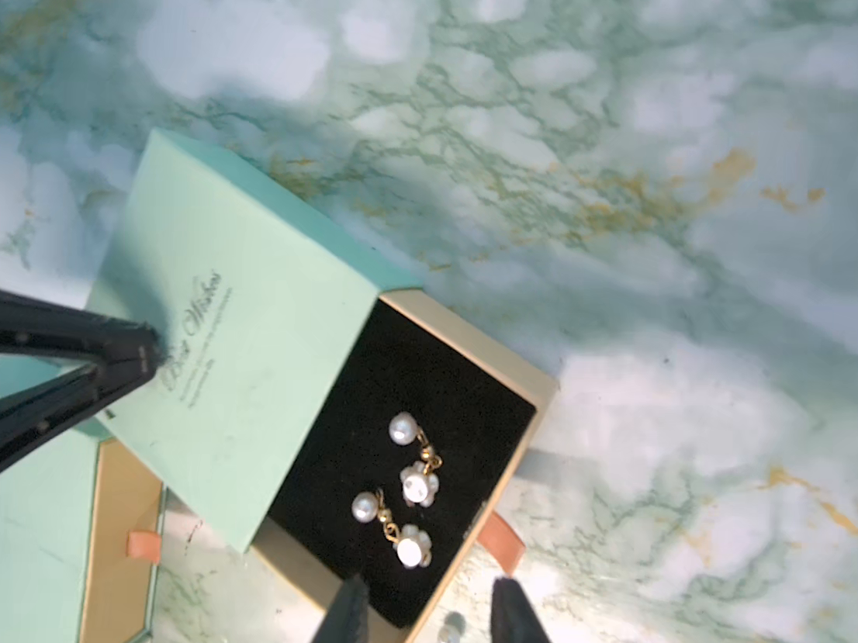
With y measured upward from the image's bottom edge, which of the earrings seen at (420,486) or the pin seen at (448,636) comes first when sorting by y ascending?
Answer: the pin
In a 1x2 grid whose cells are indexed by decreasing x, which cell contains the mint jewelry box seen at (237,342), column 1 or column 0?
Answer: column 1
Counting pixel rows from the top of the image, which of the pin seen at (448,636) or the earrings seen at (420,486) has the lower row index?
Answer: the earrings
